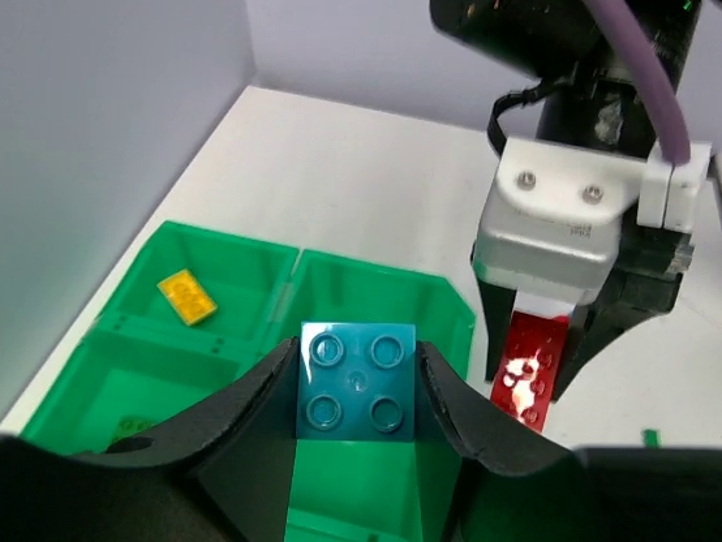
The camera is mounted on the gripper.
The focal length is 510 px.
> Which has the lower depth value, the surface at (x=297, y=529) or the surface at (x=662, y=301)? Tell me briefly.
That's the surface at (x=662, y=301).
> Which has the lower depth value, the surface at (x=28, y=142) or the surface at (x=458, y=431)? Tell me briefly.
That's the surface at (x=458, y=431).
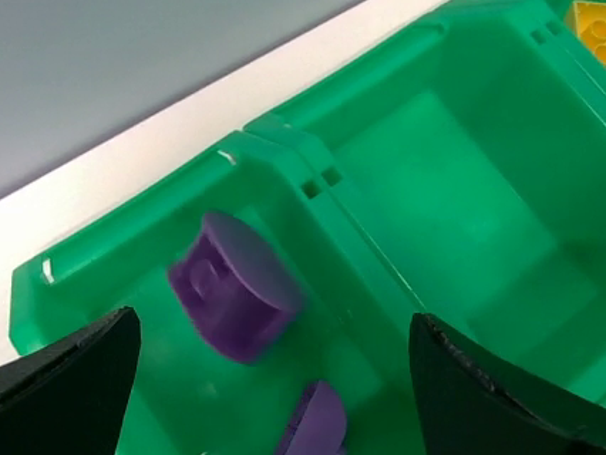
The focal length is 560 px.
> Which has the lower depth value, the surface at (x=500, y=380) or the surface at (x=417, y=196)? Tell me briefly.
That's the surface at (x=500, y=380).
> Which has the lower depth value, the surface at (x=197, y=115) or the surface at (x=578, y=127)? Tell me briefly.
That's the surface at (x=578, y=127).
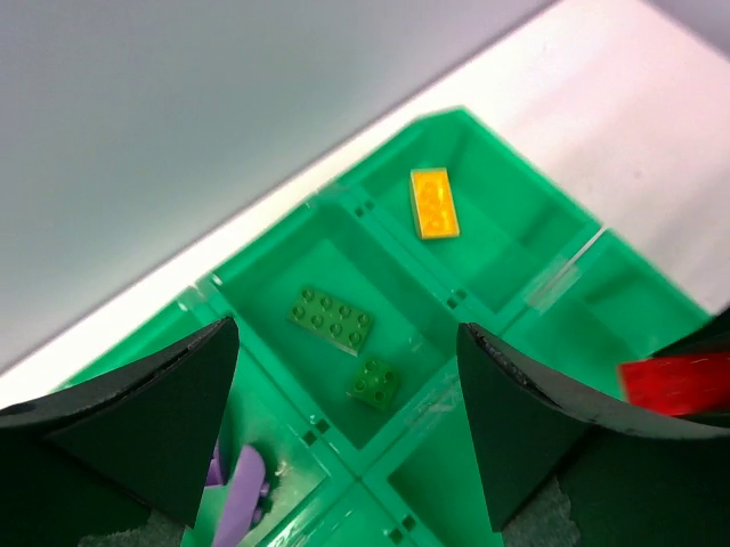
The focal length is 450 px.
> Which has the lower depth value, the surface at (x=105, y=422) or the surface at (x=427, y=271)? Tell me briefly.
That's the surface at (x=105, y=422).
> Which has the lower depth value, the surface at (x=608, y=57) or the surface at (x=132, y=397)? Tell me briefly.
That's the surface at (x=132, y=397).
